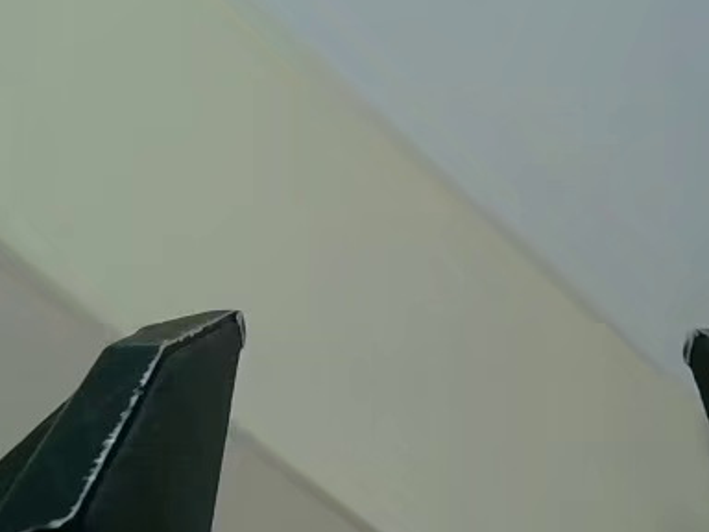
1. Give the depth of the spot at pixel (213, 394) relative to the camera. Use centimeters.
Roughly 9.0 centimeters from the viewpoint.
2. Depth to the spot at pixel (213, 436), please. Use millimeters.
I'd estimate 88 millimeters.
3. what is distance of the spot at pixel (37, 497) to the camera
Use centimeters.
Looks like 6.0 centimeters.
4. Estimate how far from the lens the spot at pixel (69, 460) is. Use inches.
I'd estimate 2.5 inches.
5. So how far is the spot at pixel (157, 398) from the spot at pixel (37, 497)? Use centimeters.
Close to 1.4 centimeters.
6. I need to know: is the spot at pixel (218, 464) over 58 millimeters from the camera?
yes
